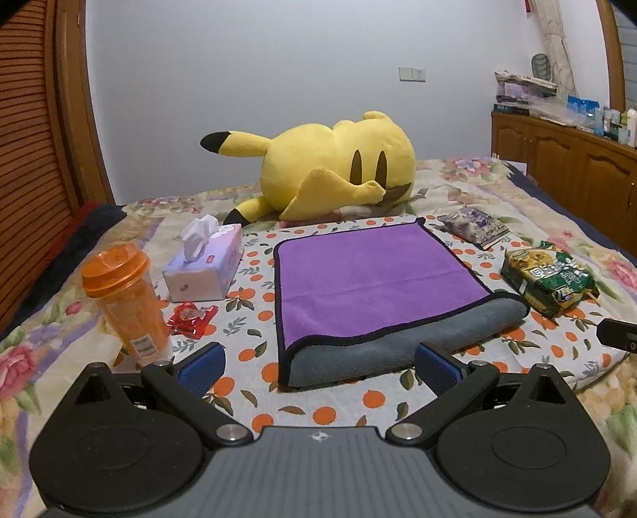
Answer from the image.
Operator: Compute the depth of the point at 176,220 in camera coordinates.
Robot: The z-distance from the camera to the point at 176,220 is 30.3 inches.
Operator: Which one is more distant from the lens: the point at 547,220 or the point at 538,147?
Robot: As for the point at 547,220 and the point at 538,147, the farther away is the point at 538,147.
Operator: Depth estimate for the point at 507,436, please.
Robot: In this image, the depth of the point at 507,436 is roughly 2.0 inches.
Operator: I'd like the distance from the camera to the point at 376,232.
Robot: Along the camera's viewing axis, the point at 376,232 is 22.0 inches out.
